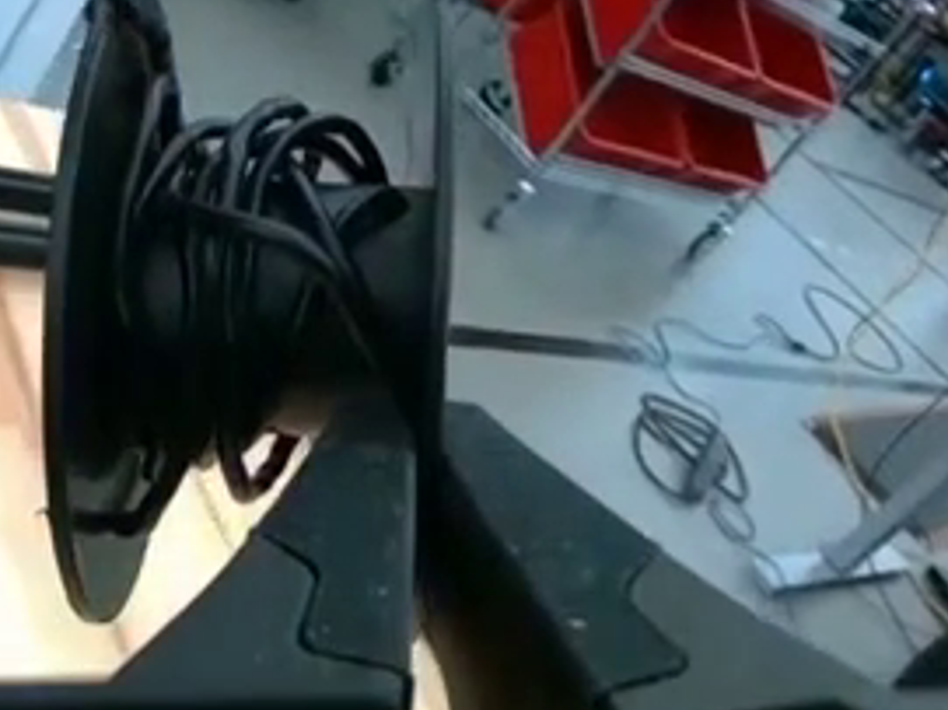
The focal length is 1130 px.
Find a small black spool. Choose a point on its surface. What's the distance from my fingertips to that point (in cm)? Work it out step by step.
Where the fingertips would meet: pixel (423, 442), depth ≈ 10.9 cm
Small black spool: pixel (134, 243), depth ≈ 12.1 cm
Ahead = object depth - fingertip depth = 12.1 - 10.9 = 1.2 cm
Right of the fingertips ≈ -3.0 cm
Down from the fingertips ≈ -1.9 cm
Distance = sqrt(ahead^2 + right^2 + down^2) = sqrt(1.2^2 + (-3.0)^2 + (-1.9)^2) = 3.7 cm
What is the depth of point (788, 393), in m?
3.492
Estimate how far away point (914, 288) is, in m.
4.819
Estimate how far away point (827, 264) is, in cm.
469.3
